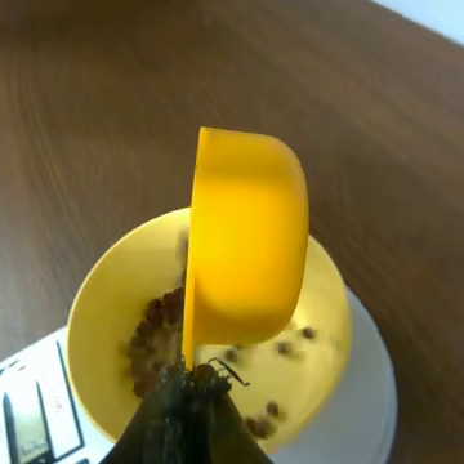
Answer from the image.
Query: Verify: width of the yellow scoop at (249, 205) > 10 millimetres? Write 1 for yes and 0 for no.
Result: 1
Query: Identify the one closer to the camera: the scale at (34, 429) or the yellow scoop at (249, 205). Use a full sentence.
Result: Looking at the scale at (34, 429) and the yellow scoop at (249, 205), what sits nearer the lens is the yellow scoop.
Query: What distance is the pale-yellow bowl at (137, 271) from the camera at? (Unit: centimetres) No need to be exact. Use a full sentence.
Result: Looking through the camera, the pale-yellow bowl at (137, 271) is about 22 centimetres away.
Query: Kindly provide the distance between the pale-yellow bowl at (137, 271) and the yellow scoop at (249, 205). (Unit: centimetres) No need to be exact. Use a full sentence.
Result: Taking depth into account, the pale-yellow bowl at (137, 271) and the yellow scoop at (249, 205) are 13 centimetres apart.
